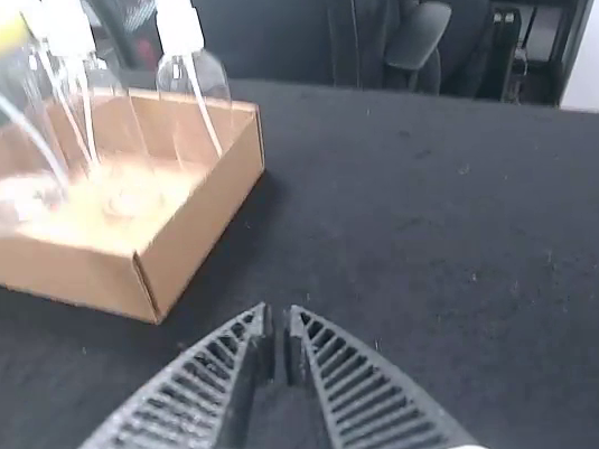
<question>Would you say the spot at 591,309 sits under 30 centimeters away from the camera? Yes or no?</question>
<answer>yes</answer>
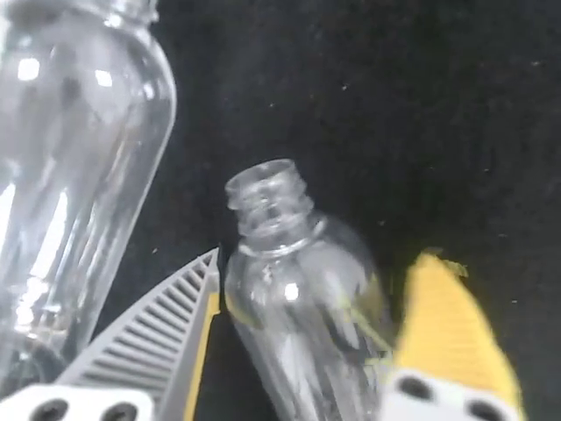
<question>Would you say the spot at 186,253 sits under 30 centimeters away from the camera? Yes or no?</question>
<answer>yes</answer>
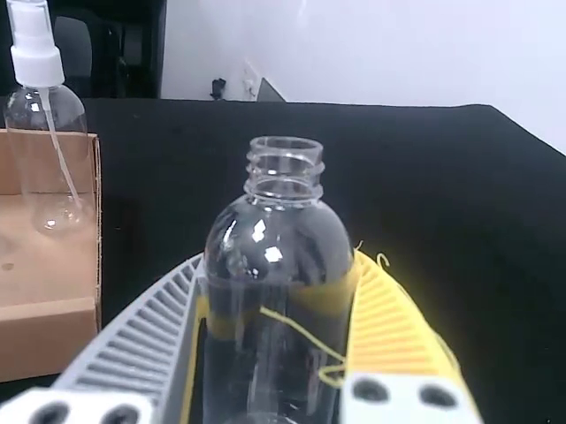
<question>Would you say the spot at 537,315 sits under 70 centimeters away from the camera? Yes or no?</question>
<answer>yes</answer>
